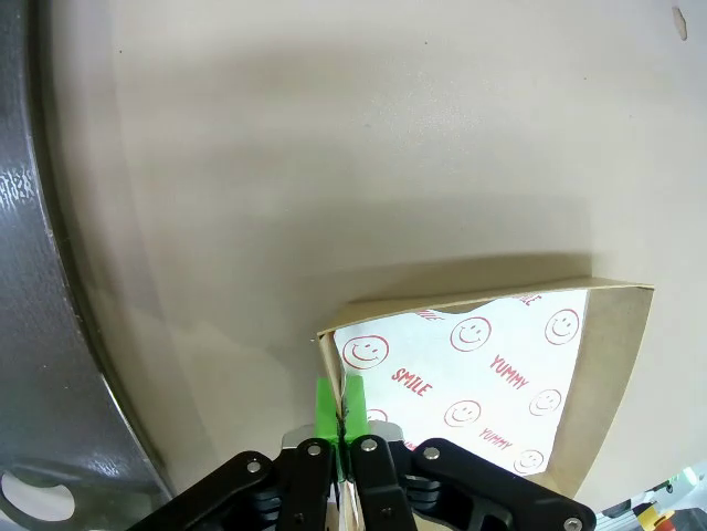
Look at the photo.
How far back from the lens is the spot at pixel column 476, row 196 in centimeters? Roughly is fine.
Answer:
14 cm.
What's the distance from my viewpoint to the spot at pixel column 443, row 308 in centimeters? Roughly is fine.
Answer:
15 cm.
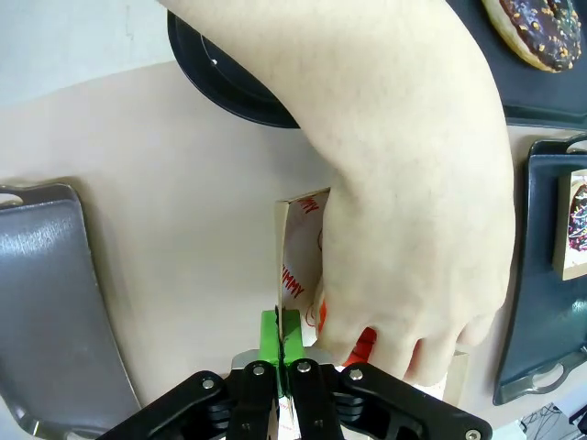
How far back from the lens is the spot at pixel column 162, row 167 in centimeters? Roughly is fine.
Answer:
31 cm.
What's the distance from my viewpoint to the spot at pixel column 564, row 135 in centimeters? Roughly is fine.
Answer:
32 cm.
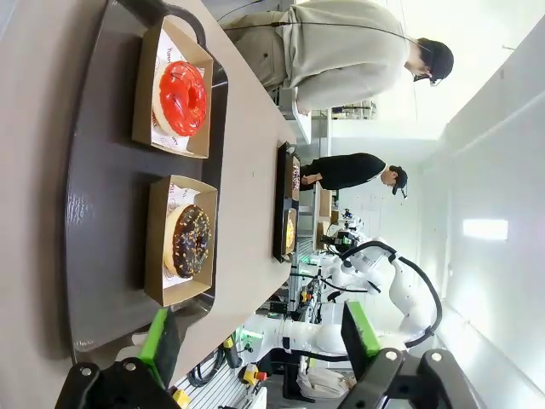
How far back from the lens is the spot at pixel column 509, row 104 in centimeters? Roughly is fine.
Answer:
220 cm.
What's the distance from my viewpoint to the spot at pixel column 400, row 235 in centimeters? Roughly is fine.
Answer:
461 cm.
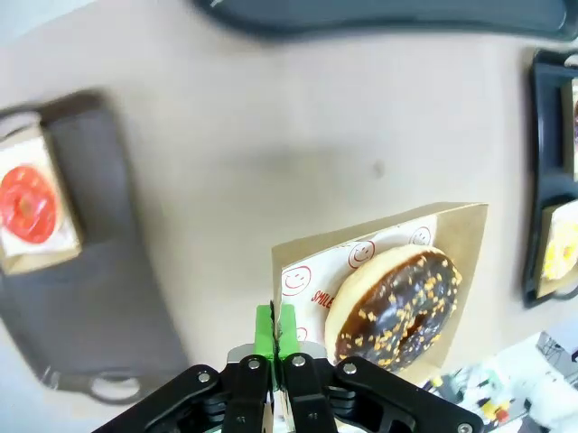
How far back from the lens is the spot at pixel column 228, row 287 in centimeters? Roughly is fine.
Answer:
37 cm.
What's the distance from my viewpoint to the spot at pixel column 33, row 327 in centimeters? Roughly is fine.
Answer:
35 cm.
